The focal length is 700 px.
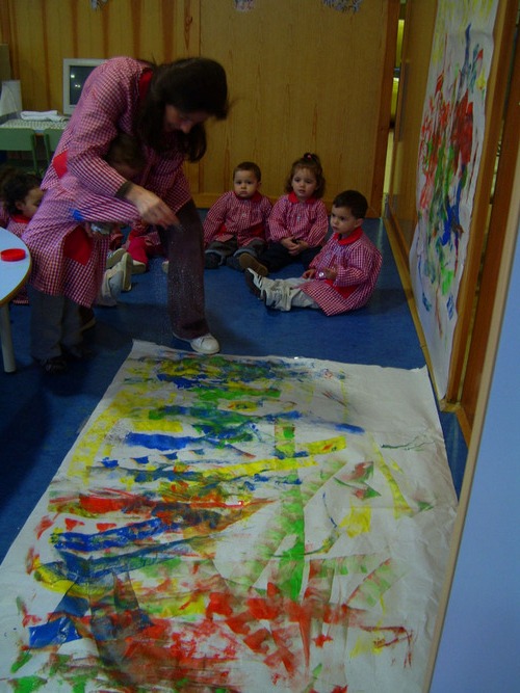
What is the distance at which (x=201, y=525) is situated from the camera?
1646 mm

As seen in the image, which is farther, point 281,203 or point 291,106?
point 291,106

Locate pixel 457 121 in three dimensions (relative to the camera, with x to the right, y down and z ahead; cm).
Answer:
(65, -75, 231)

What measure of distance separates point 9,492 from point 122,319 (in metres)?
1.16

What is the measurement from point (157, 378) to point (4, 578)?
95cm

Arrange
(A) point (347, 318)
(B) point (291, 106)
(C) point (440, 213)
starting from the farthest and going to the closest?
1. (B) point (291, 106)
2. (A) point (347, 318)
3. (C) point (440, 213)

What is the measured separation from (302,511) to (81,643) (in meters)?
0.60

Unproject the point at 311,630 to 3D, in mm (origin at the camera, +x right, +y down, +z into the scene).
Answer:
(101, 557, 1366)

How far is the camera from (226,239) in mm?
3623

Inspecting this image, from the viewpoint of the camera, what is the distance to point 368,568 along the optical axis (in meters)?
1.52

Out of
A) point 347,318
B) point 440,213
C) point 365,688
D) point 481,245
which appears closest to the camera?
point 365,688

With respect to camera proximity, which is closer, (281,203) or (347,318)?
(347,318)

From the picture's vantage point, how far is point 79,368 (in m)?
2.39

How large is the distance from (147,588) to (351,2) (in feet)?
12.0

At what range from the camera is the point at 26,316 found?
2.78 m

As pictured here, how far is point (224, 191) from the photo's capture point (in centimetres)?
449

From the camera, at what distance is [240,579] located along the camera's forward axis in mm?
1484

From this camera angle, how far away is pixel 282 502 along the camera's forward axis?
1.72m

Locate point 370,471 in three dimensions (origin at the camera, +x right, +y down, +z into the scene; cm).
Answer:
(30, 33, 186)

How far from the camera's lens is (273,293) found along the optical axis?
297 centimetres

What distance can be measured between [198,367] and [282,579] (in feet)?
3.45

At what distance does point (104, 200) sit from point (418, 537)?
4.21 ft

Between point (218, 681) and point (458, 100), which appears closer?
point (218, 681)
